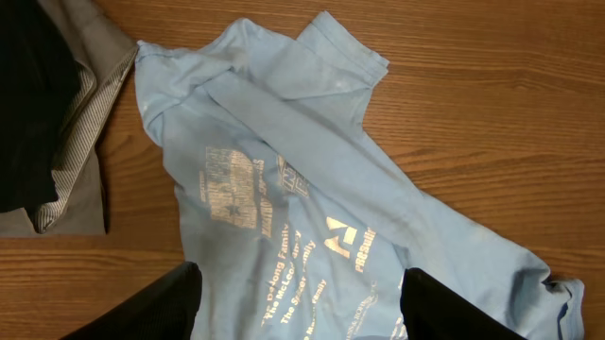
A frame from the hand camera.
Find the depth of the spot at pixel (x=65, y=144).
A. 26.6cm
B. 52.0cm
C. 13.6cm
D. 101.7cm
A
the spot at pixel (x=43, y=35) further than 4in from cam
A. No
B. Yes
B
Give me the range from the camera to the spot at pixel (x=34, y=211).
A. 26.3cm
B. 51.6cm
A
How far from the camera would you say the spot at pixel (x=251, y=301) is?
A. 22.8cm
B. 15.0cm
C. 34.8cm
C
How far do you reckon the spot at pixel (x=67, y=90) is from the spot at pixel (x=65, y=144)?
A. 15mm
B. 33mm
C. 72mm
C
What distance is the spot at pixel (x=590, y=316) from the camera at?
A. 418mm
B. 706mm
A
